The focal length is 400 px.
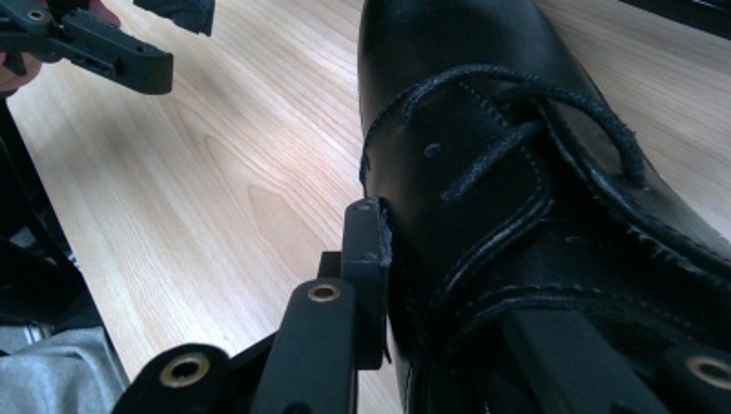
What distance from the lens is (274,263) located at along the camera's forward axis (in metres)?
0.215

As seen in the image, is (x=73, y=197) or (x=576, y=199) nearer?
(x=576, y=199)

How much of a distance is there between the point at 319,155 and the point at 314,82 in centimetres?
5.2

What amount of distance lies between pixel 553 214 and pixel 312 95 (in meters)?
0.193

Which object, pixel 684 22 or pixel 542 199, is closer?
pixel 542 199

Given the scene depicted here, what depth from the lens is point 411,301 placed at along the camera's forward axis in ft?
0.266

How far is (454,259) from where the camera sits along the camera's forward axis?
0.076 metres

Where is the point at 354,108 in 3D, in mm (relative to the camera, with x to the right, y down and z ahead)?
(-6, -56, 228)

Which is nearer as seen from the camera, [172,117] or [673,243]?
[673,243]

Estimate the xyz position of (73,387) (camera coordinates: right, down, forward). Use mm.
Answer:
(-192, 119, 262)

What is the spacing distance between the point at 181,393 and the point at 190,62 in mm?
299

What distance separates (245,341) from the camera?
0.681ft

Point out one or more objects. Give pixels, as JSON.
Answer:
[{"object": "laces", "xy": [535, 128]}]

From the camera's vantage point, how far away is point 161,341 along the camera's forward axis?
0.228m

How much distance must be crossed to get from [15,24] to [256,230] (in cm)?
13.2

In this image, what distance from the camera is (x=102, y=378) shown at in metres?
0.266

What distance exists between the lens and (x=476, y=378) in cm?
7.4

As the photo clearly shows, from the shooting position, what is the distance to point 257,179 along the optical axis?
0.238 m
